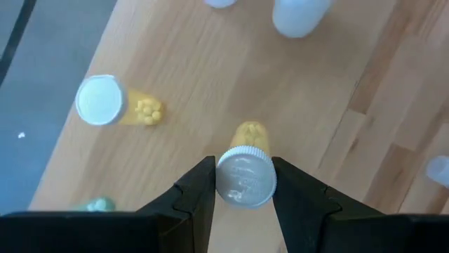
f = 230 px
the yellow bottle @ 109,104, width
2.2 centimeters
Which lies at a shorter distance from the camera: the white bottle @ 298,14 or the yellow bottle @ 109,104?
[1] the yellow bottle
[2] the white bottle
1
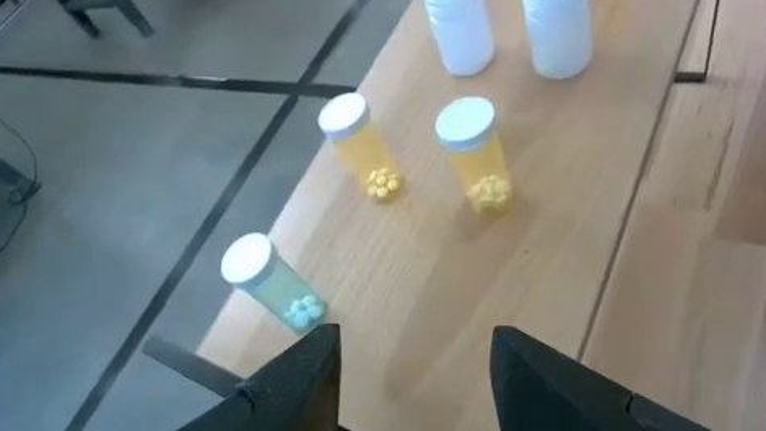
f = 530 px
the yellow medicine bottle @ 347,126, width
[1] 4.9 centimeters
[2] 1.1 centimeters
[3] 2.3 centimeters
3
